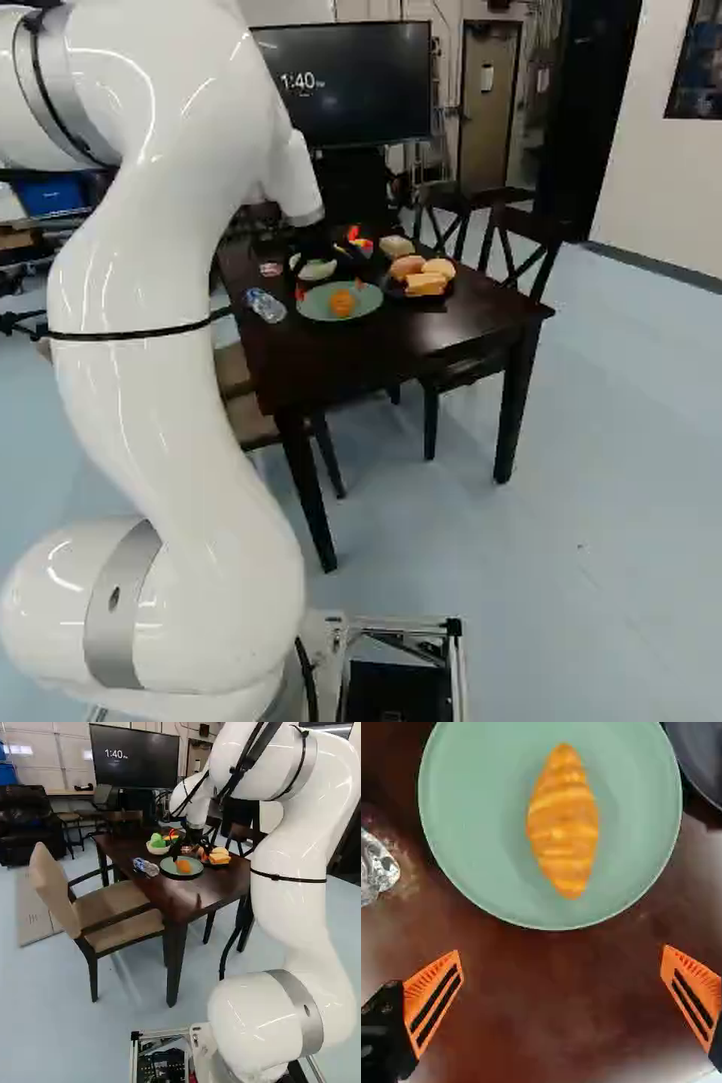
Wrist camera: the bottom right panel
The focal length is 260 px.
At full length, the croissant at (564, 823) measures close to 13.8 cm.
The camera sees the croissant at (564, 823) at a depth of 21.8 cm.
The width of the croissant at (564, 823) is 6.5 cm.
